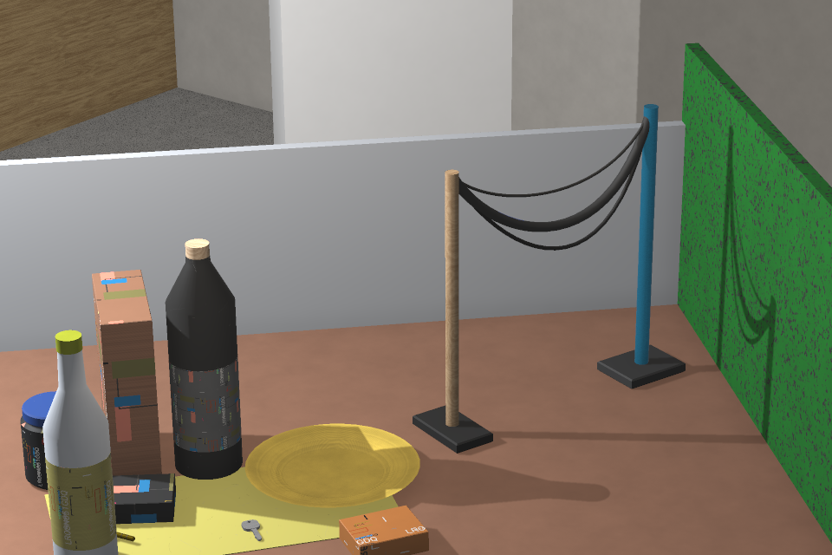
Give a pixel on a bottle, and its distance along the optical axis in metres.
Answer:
(204, 369), 2.663 metres

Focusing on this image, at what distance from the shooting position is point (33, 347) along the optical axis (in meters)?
3.09

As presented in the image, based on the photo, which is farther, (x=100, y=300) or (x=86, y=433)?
(x=100, y=300)

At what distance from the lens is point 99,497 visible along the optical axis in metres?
2.47

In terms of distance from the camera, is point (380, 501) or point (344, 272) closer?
point (380, 501)

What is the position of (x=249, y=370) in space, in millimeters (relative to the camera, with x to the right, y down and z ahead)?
(-238, 133, 3020)

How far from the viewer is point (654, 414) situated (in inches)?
113.62

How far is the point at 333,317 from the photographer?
123.71 inches

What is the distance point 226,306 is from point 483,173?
58.2 cm

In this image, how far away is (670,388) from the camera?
2956 millimetres

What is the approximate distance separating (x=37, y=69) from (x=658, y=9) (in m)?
1.88

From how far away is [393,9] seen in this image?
3.84 m

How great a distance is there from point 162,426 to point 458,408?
40.3 centimetres

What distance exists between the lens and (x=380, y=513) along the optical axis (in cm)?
258.6

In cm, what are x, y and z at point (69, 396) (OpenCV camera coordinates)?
(-39.7, 13.7, 242.9)

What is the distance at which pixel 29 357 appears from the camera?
3.06 metres

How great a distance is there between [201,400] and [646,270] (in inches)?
26.16

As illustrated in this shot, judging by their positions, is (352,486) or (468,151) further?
(468,151)
